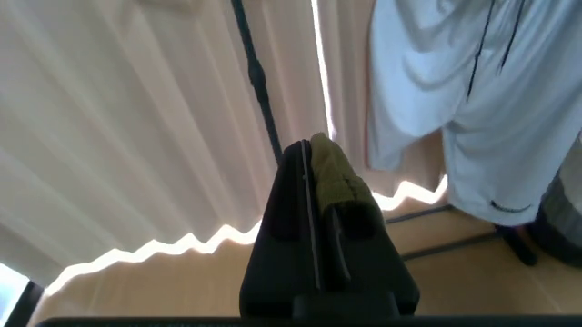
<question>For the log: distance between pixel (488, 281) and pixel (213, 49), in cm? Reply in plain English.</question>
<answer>A straight line from pixel (488, 281) to pixel (213, 49) would be 117cm long.</answer>
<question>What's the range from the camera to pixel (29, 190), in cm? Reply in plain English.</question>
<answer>Pixel (29, 190) is at a depth of 100cm.</answer>
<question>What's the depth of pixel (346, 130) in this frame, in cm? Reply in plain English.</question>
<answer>The camera is separated from pixel (346, 130) by 101cm.</answer>
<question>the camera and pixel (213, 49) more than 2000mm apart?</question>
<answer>no</answer>
